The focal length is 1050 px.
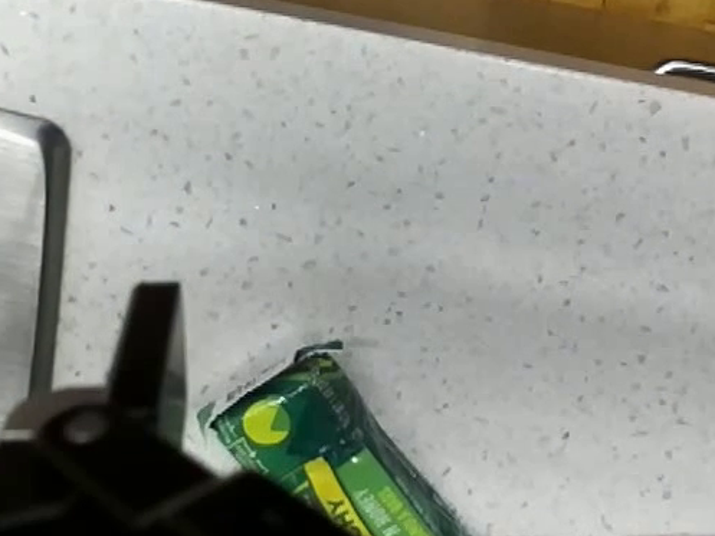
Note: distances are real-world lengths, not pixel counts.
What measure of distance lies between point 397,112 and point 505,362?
89mm

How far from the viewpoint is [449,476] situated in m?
0.354

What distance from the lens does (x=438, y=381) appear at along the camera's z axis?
342 millimetres

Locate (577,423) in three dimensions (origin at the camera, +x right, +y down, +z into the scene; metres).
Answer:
(0.070, 0.050, 0.350)

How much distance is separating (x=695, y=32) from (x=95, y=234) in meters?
0.978

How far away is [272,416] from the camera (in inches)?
12.42

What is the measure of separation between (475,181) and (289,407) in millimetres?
87

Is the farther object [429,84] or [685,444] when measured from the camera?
[685,444]

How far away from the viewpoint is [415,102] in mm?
309

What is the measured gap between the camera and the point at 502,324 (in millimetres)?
336

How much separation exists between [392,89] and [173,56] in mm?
65

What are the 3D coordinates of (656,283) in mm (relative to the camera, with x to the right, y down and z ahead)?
(92, 4, 335)

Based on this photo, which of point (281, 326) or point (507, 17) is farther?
point (507, 17)

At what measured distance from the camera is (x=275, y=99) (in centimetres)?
30.5

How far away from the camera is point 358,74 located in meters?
0.304

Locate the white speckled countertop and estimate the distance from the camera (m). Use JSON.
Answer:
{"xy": [561, 196], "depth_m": 0.322}

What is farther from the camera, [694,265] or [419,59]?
[694,265]

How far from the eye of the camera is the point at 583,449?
0.354 meters
